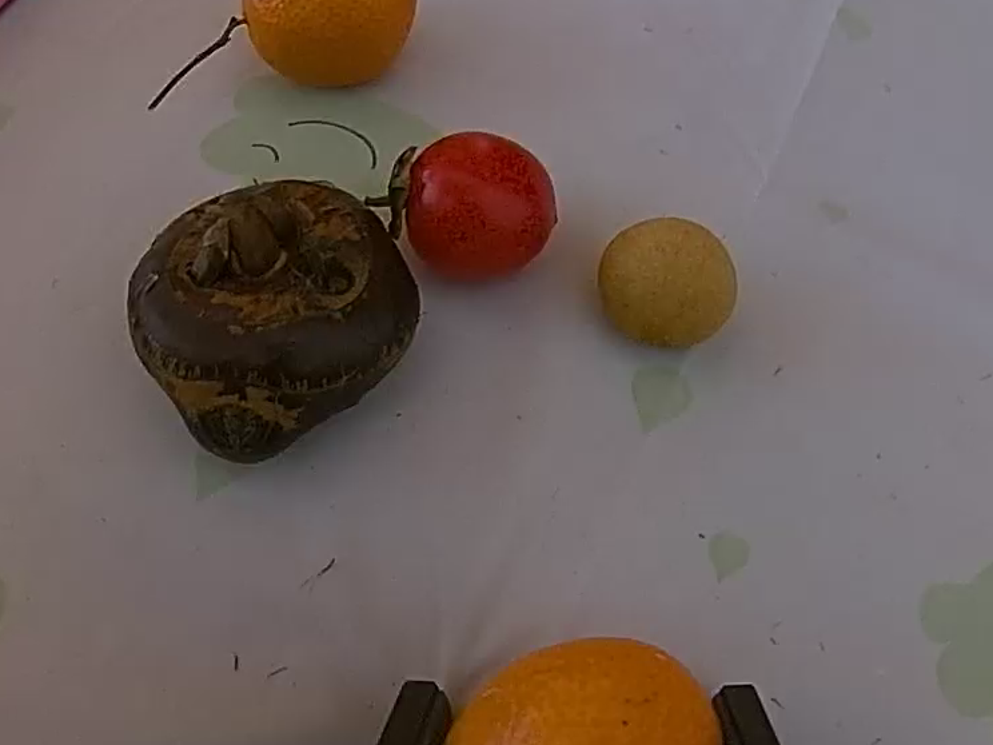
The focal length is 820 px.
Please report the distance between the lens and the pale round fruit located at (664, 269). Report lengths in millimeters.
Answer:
It's roughly 138 millimeters from the lens.
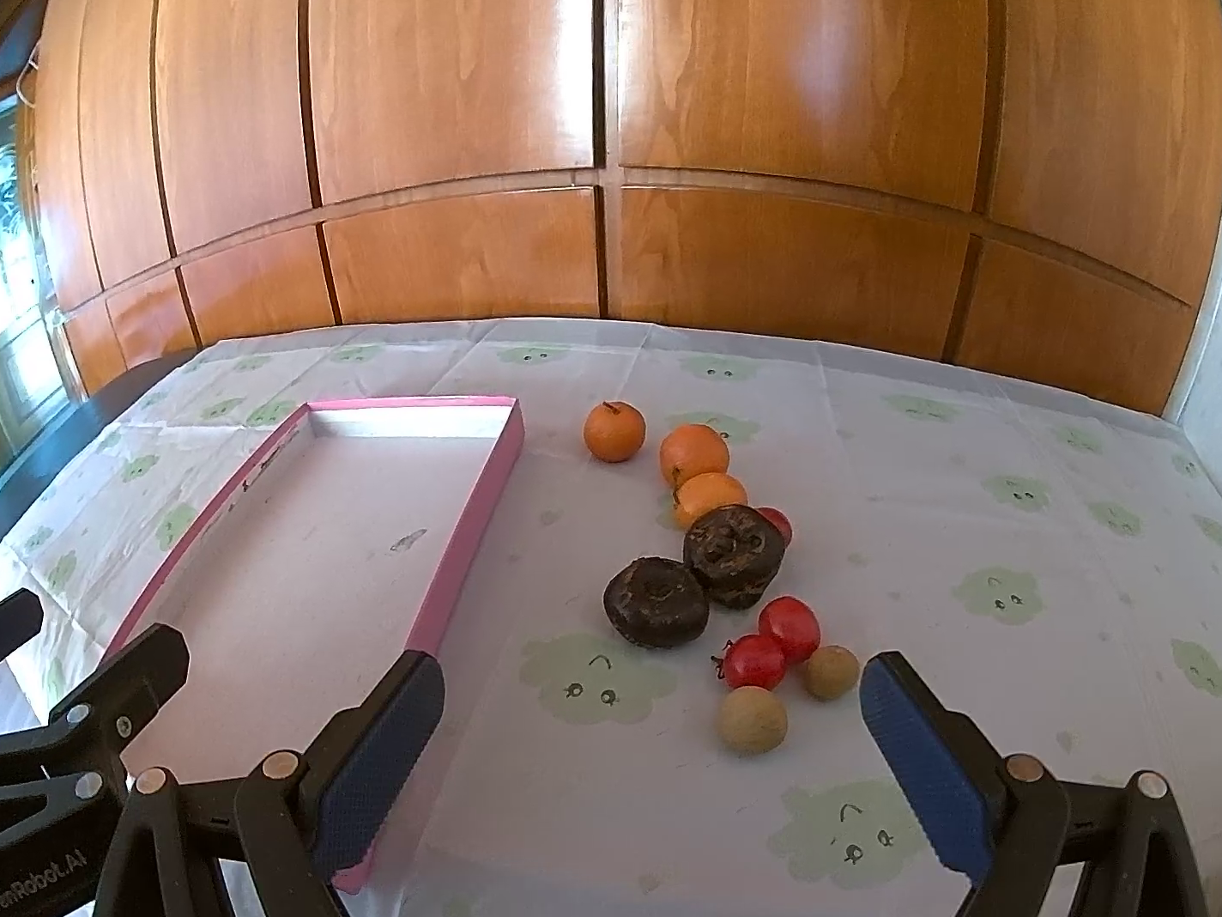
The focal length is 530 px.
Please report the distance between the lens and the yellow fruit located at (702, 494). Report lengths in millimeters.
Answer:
It's roughly 282 millimeters from the lens.
